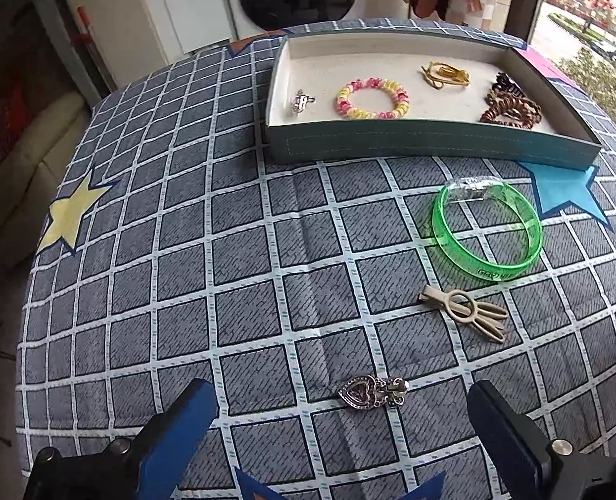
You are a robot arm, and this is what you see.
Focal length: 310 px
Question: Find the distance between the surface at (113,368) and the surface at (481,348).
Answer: Approximately 225 millimetres.

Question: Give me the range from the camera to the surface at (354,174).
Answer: Approximately 207 millimetres.

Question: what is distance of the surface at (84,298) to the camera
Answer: Approximately 194 millimetres.

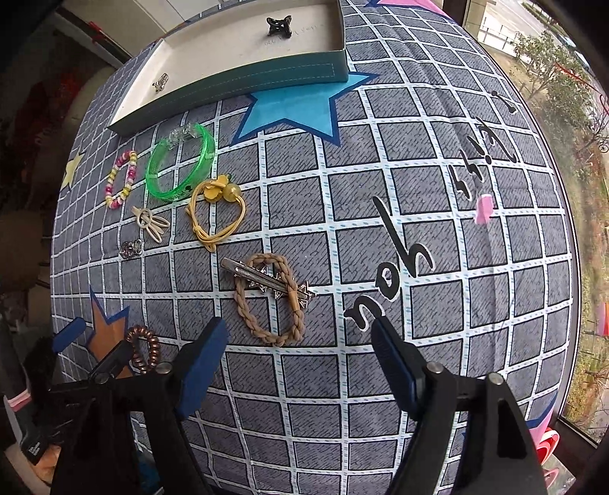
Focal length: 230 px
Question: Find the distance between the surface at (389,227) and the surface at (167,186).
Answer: Approximately 191 millimetres.

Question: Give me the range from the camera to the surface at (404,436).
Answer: Approximately 124 millimetres.

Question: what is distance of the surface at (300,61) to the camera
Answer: Approximately 133 millimetres.

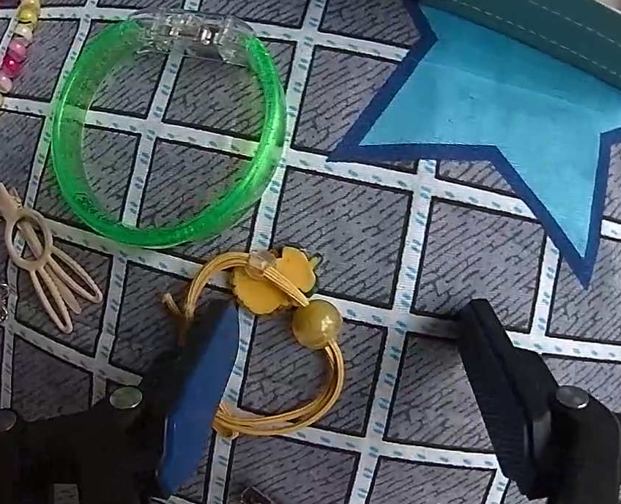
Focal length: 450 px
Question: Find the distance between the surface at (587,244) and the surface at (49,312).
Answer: Approximately 174 millimetres.

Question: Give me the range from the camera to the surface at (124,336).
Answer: Approximately 132 millimetres.

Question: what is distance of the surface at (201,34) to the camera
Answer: Approximately 120 millimetres.

